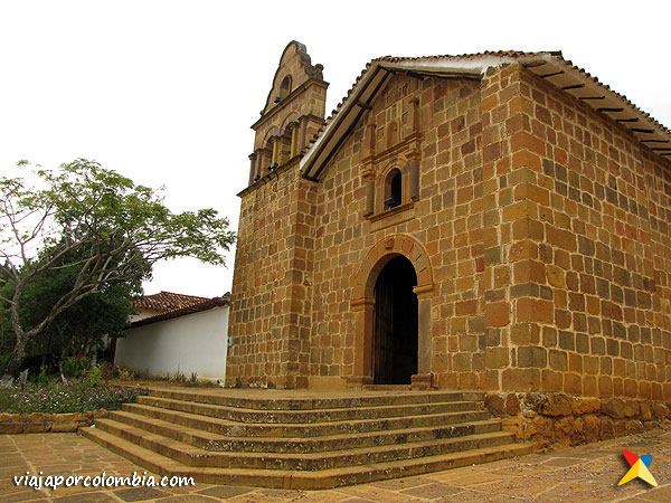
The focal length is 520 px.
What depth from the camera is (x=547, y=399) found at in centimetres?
618

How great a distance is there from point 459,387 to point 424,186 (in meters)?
3.42

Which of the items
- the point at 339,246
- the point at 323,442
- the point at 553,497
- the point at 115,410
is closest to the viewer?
the point at 553,497

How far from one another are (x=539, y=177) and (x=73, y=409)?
315 inches

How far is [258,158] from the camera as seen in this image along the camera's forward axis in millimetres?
13758

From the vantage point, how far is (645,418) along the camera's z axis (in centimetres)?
756

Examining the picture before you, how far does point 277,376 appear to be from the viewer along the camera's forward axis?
1063 cm

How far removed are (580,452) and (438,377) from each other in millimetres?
2208

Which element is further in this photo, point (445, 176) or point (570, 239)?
point (445, 176)

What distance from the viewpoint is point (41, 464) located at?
5.25m

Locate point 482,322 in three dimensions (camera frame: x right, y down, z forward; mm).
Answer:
(2066, 998, 7238)

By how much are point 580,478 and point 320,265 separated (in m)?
7.25

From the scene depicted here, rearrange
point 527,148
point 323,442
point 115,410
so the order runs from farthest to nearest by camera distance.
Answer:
1. point 115,410
2. point 527,148
3. point 323,442

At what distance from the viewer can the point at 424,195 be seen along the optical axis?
8789mm

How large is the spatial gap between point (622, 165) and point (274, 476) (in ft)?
25.0

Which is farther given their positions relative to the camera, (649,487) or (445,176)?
(445,176)

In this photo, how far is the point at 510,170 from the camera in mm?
6926

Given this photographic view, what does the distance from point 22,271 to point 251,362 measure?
45.6 feet

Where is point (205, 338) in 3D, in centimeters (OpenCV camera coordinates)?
(-390, 259, 1542)

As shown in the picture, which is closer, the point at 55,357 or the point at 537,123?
the point at 537,123

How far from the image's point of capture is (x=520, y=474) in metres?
4.77

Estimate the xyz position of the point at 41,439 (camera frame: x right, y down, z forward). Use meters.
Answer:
(-4.07, 2.61, 7.14)

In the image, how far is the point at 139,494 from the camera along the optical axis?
3984 millimetres
